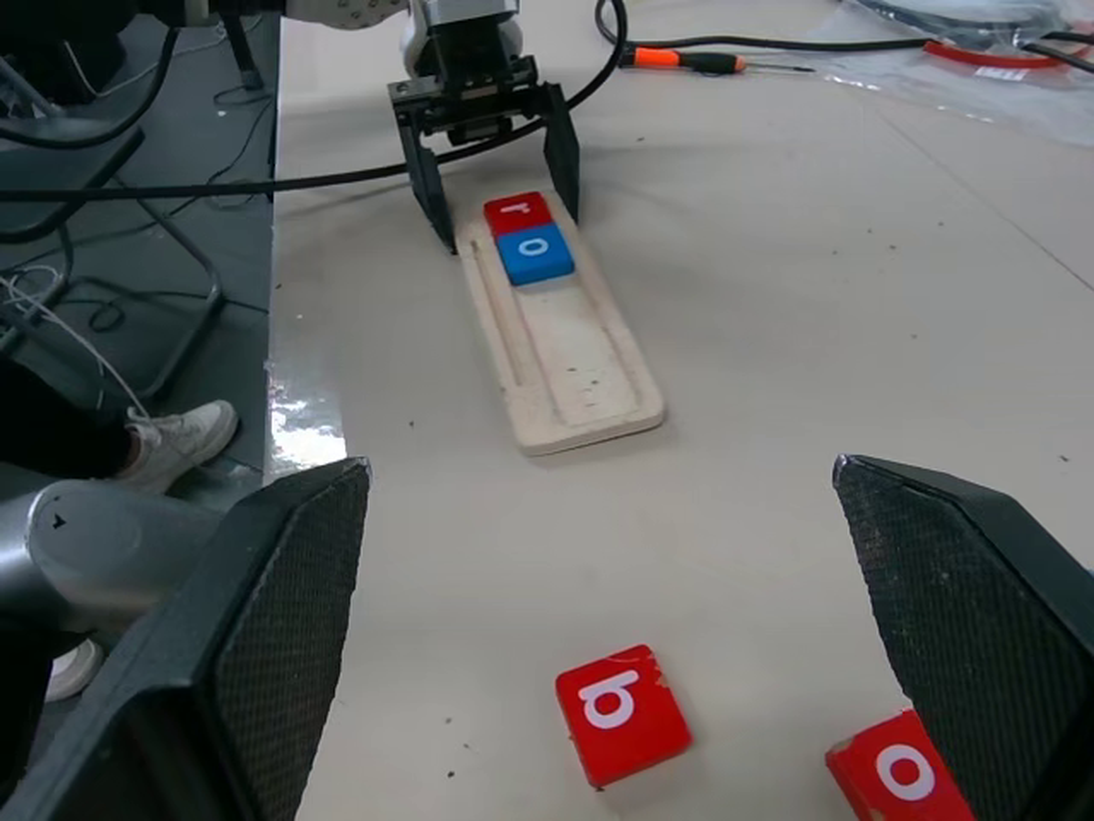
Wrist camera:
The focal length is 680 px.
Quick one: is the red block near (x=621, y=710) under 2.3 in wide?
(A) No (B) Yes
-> B
